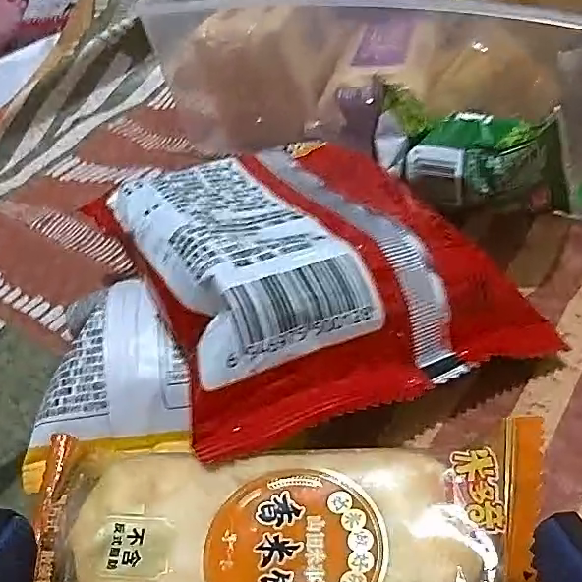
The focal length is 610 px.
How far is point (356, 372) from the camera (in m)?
0.12
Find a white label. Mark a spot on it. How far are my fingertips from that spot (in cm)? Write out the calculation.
Where the fingertips would meet: pixel (286, 522), depth ≈ 12.9 cm
White label: pixel (285, 290), depth ≈ 11.9 cm
Ahead = object depth − fingertip depth = 11.9 − 12.9 = -1.0 cm
Right of the fingertips ≈ 0.0 cm
Down from the fingertips ≈ -4.9 cm
Distance = √(ahead² + right² + down²) = √((-1.0)² + 0.0² + (-4.9)²) = 5.0 cm
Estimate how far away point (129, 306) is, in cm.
14.3
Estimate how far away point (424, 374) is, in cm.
12.9
